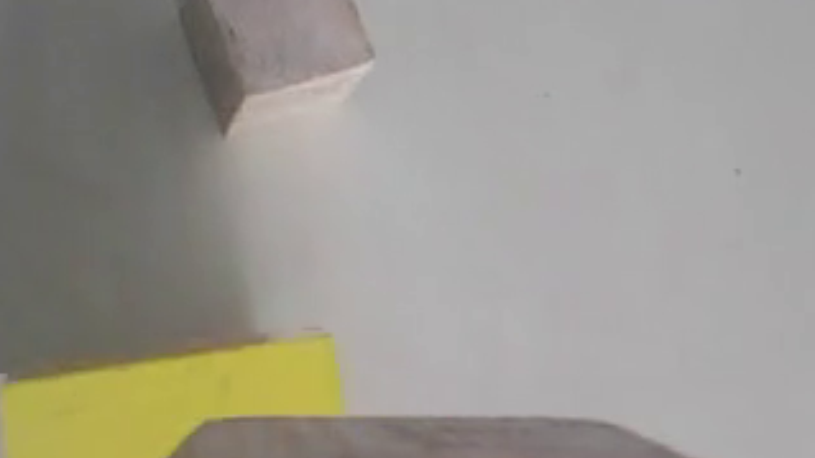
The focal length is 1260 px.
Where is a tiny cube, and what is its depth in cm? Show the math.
Location: (272, 19)
Opposite edges: (193, 51), (353, 7)
Span in pixels = √((353 − 193)² + (51 − 7)²) = 166 px
True span ≈ 4.9 cm
Depth = focal length × true span / span in pixels = 1260 × 4.9 / 166 = 37.2 cm
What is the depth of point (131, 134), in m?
0.367
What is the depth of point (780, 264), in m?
0.421
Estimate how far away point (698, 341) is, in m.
0.410
